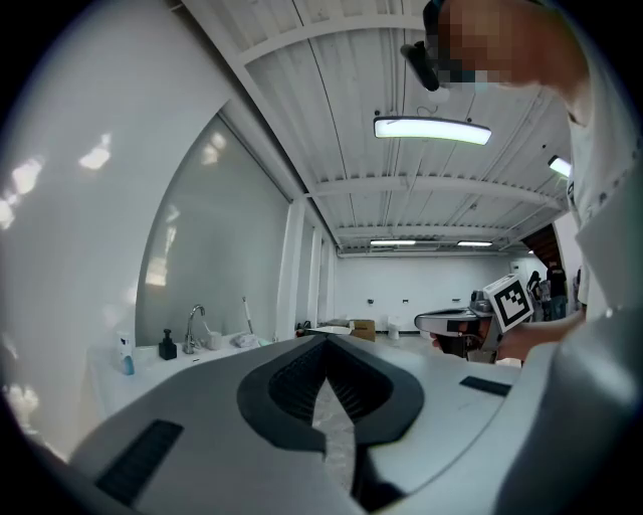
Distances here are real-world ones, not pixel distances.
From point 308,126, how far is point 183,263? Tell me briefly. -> 1.79 meters or so.
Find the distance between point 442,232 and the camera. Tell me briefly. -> Estimated at 3.25 meters.
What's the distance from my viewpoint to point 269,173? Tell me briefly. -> About 1.69 meters from the camera.
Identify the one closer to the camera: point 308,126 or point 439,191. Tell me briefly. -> Closer: point 308,126
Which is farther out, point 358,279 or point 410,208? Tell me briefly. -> My answer is point 358,279.
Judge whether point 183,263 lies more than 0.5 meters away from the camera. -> yes
